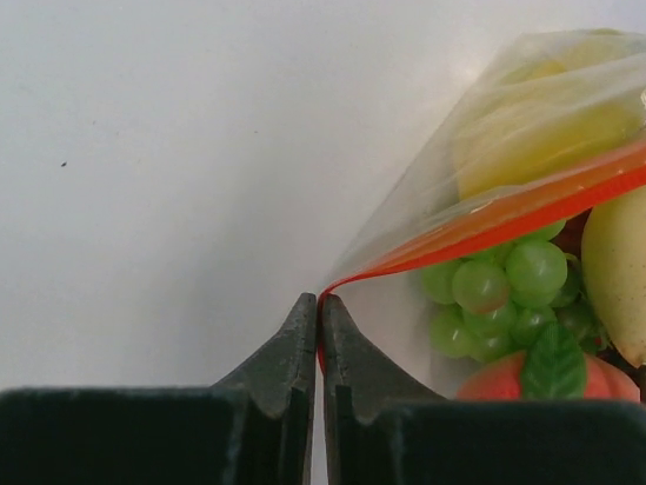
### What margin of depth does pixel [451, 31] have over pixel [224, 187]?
2.6 cm

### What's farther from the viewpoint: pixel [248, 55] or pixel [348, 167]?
pixel [348, 167]

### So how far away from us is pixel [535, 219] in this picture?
12.9 cm

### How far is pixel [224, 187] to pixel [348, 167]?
4.5 cm

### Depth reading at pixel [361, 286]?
17.7 cm

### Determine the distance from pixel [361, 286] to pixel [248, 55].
9.1 cm

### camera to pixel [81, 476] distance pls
3.0 cm

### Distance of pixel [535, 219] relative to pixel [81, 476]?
12.7 cm

